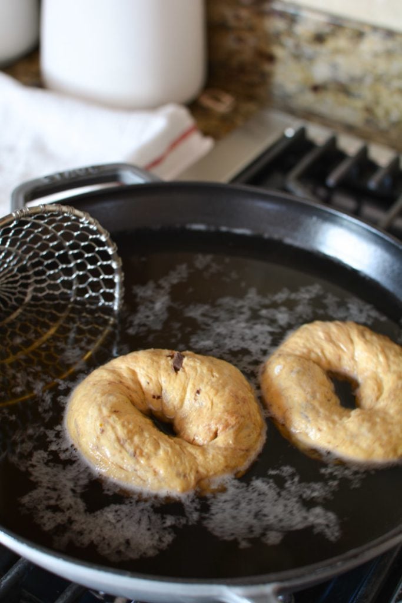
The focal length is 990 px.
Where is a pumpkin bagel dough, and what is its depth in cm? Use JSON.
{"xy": [176, 401], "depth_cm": 58.3}
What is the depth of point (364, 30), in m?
0.82
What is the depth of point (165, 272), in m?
0.68
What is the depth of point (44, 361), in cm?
62.1
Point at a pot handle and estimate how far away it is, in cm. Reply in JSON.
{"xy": [79, 181], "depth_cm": 67.4}
